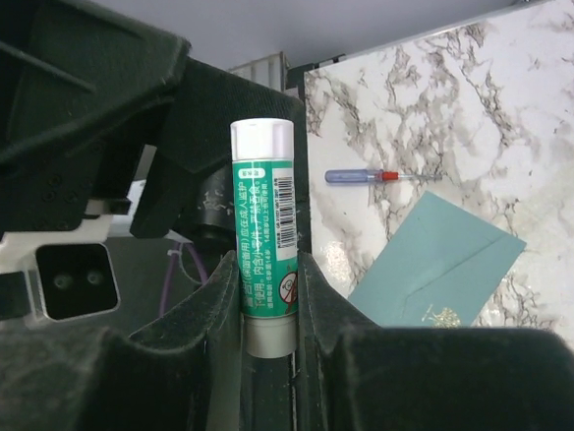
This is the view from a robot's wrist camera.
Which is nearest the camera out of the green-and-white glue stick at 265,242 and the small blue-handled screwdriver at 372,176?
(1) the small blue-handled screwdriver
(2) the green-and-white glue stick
(2) the green-and-white glue stick
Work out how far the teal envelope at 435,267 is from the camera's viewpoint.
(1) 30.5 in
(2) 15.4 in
(2) 15.4 in
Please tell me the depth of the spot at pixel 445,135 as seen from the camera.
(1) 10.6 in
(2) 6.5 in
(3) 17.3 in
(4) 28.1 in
(3) 17.3 in
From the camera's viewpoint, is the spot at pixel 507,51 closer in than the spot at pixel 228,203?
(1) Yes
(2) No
(2) No
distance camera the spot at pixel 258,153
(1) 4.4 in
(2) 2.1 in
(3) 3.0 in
(1) 4.4 in
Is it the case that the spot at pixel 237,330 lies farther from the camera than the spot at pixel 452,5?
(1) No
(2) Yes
(1) No
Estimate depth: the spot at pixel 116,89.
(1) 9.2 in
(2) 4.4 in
(2) 4.4 in
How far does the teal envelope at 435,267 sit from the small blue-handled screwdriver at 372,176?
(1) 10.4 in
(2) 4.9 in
(2) 4.9 in
